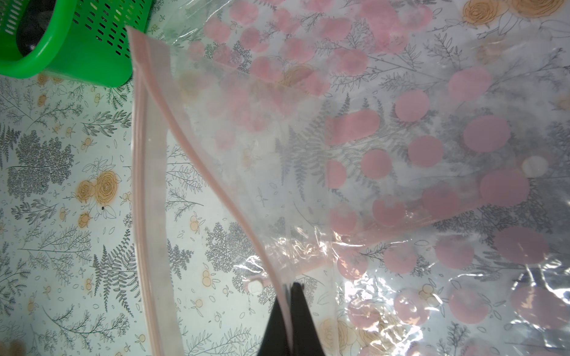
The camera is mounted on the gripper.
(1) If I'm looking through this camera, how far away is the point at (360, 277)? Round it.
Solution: 19 centimetres
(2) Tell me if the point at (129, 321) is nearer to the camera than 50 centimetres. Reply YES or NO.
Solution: YES
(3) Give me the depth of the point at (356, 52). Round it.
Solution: 21 centimetres
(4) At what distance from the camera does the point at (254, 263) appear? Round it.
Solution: 22 centimetres
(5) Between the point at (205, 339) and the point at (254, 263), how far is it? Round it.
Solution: 10 centimetres
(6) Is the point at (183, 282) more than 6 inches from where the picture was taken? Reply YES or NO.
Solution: YES
